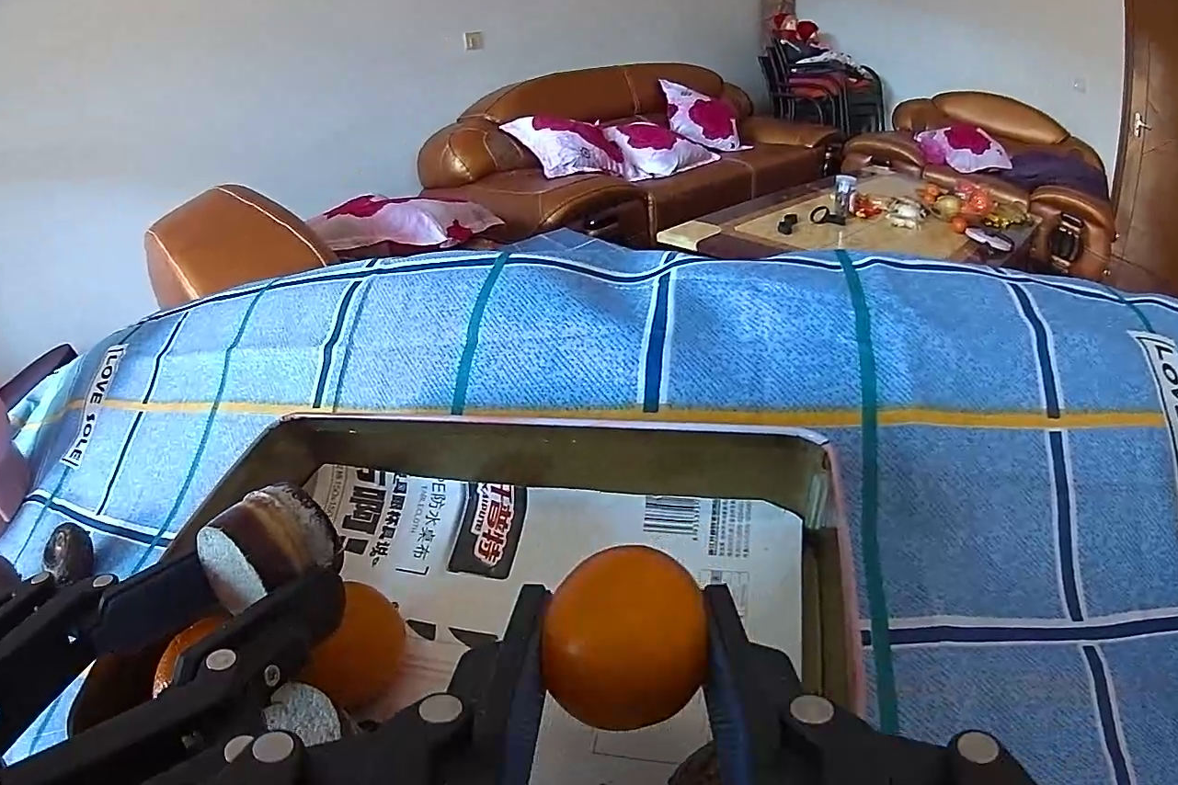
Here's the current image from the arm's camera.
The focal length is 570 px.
The small orange located at (x=624, y=632): how wide?
Answer:
Maybe 3.1 cm.
So how far away from us is the blue checked cloth located at (x=1034, y=574) in this picture?
Answer:
Looks like 15.2 cm.
